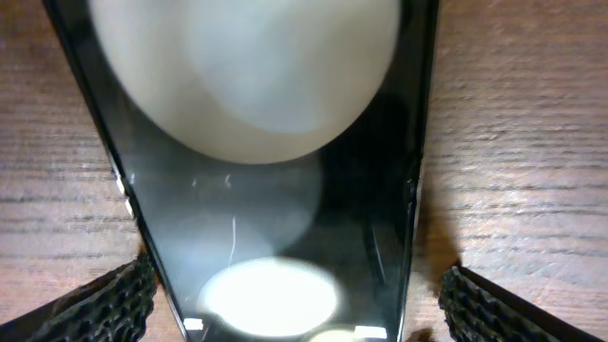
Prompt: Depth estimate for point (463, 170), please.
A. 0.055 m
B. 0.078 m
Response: B. 0.078 m

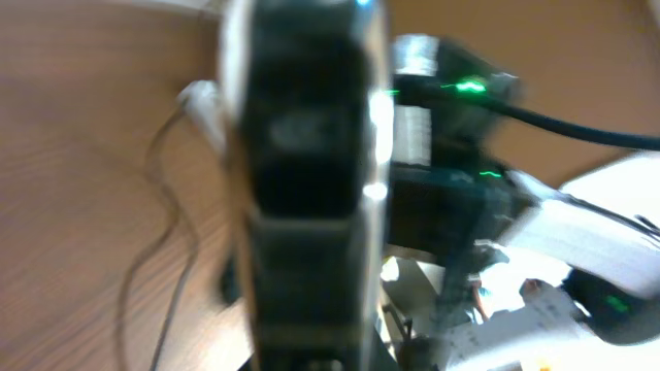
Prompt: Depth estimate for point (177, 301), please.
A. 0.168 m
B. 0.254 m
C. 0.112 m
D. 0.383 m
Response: D. 0.383 m

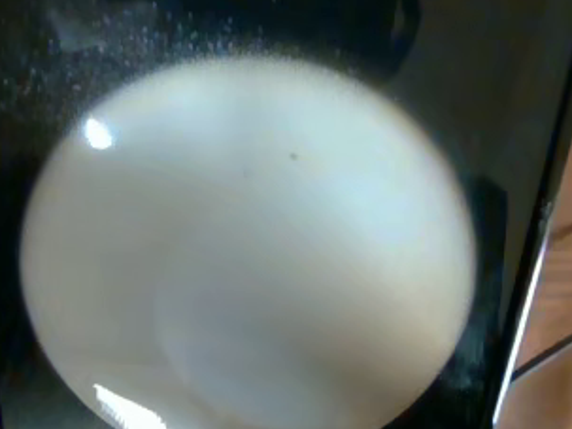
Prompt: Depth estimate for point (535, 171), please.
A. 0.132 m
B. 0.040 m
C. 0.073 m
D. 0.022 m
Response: C. 0.073 m

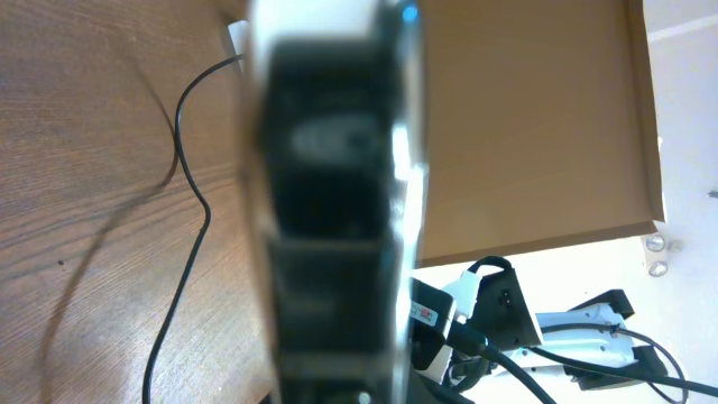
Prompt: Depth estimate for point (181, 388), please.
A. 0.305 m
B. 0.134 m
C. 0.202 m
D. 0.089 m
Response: A. 0.305 m

